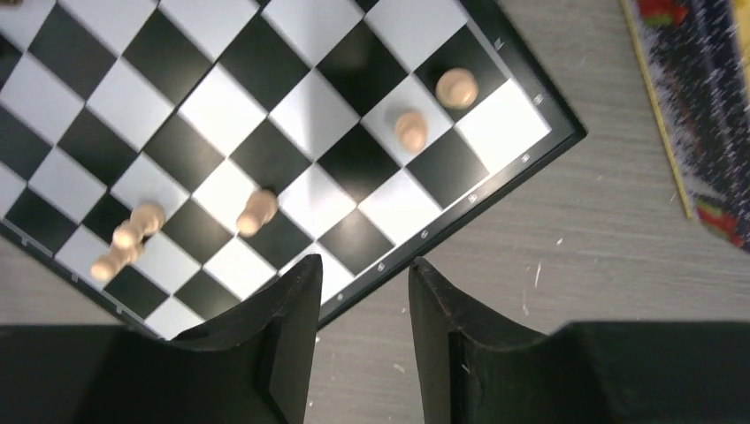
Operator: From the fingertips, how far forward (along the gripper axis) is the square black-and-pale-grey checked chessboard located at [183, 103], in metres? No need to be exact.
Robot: 0.08 metres
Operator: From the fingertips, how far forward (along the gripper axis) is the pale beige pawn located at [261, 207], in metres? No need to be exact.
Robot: 0.04 metres
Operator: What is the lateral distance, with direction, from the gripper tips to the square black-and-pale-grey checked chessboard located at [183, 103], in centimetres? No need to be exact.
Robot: Left: 9 centimetres
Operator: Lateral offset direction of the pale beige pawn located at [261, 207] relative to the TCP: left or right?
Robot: Left
